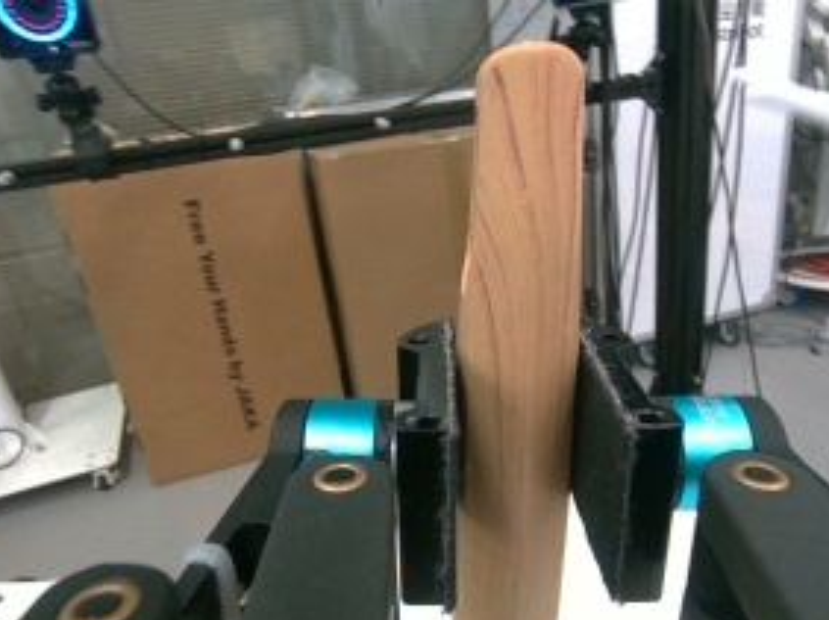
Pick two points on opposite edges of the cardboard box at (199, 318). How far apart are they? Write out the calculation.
Real span ≈ 61.1 cm
Edges: (100, 336), (323, 297)
Span in the image = √((323 - 100)² + (336 - 297)²) = 226 px
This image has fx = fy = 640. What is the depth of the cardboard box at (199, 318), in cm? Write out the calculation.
Distance = focal length · real span / span in the image = 640 · 61.1 / 226 = 173.0 cm
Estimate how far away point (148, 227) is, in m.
1.67
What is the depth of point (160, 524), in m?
1.77
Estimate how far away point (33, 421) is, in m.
2.23
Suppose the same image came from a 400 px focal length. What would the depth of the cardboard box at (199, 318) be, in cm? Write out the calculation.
Distance = focal length · real span / span in the image = 400 · 61.1 / 226 = 108.1 cm
